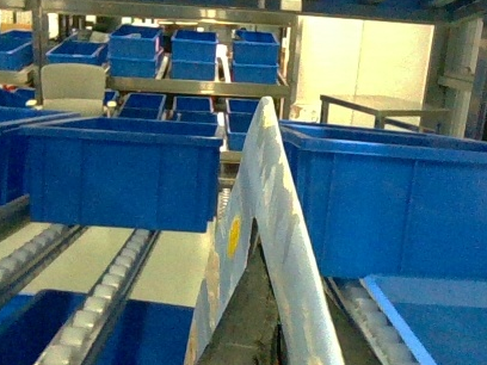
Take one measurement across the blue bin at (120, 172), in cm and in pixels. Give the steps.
True size ≈ 32.5 cm
Edges: (30, 167), (216, 178)
Apparent size = sqrt((216 - 30)^2 + (178 - 167)^2) = 186 px
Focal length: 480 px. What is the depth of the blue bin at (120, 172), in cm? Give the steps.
Distance from the camera = focal length * true size / apparent size = 480 * 32.5 / 186 = 83.9 cm
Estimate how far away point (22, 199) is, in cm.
80.7
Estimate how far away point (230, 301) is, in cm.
7.5
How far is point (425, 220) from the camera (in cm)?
56.6
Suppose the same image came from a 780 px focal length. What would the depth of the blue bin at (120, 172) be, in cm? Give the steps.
Distance from the camera = focal length * true size / apparent size = 780 * 32.5 / 186 = 136.3 cm
